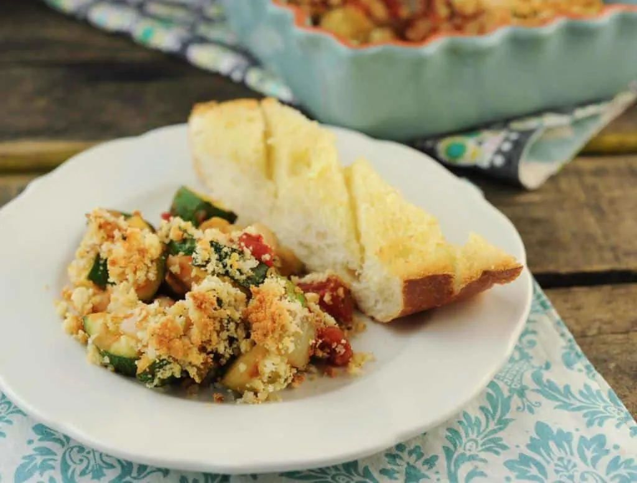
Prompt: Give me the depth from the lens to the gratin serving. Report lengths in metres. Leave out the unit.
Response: 0.443

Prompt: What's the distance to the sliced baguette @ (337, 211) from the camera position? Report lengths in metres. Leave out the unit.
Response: 0.511

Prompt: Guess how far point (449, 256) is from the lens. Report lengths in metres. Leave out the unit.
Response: 0.483

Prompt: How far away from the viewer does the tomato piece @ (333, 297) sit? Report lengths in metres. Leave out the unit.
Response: 0.487

